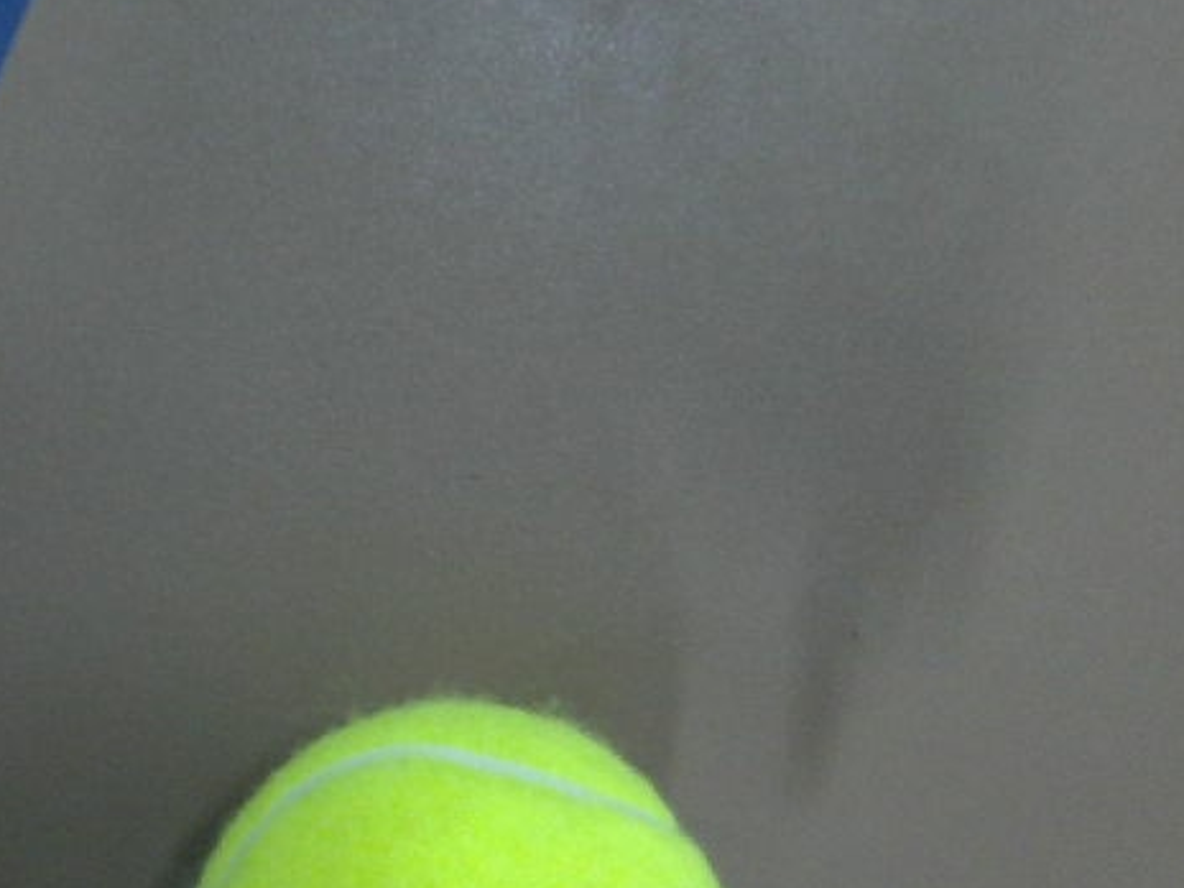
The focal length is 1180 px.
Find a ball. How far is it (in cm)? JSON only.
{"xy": [460, 856], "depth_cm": 12.7}
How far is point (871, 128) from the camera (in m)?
0.183
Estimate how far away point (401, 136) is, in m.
0.174
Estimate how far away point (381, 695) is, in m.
0.177
